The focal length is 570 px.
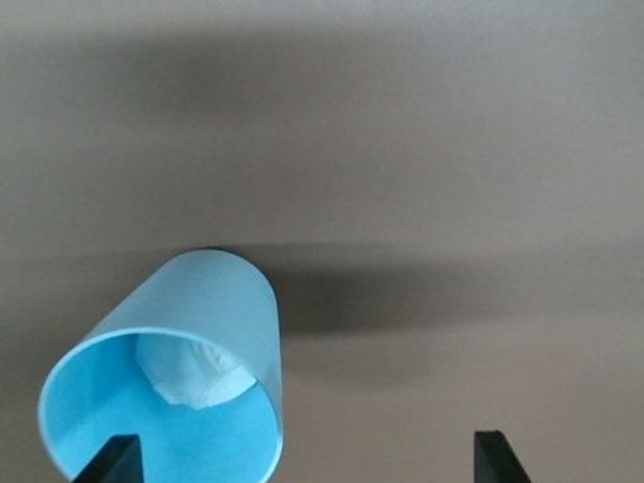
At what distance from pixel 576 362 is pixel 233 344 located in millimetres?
167

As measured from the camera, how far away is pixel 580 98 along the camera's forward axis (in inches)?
8.18

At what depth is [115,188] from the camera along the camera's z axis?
0.752ft

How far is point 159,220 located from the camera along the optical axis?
23.4 centimetres

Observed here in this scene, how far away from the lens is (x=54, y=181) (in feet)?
0.751

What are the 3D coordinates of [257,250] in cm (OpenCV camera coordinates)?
(-2.7, 0.4, 23.8)

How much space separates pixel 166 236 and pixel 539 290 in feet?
0.526

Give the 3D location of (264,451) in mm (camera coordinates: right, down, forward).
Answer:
(-19, 71, 192)

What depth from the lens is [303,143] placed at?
8.63 inches

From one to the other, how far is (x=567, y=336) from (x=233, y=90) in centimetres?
17.8

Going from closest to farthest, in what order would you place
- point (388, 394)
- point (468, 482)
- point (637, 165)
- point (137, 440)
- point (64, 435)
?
1. point (137, 440)
2. point (64, 435)
3. point (637, 165)
4. point (388, 394)
5. point (468, 482)

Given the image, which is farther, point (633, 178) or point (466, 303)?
point (466, 303)

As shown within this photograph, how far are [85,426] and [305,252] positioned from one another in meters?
0.104

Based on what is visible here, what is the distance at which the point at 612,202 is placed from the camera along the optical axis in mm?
223

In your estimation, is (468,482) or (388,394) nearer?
(388,394)

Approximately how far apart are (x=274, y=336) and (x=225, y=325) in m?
0.033

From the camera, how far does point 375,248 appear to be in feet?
0.772

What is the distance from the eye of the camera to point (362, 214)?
230 mm

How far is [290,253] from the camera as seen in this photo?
238 millimetres

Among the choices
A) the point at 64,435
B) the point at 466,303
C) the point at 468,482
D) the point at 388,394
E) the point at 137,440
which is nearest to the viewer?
the point at 137,440

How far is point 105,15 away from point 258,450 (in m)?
0.164

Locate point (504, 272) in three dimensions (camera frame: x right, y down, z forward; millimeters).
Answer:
(78, 13, 238)

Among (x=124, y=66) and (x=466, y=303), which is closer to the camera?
(x=124, y=66)
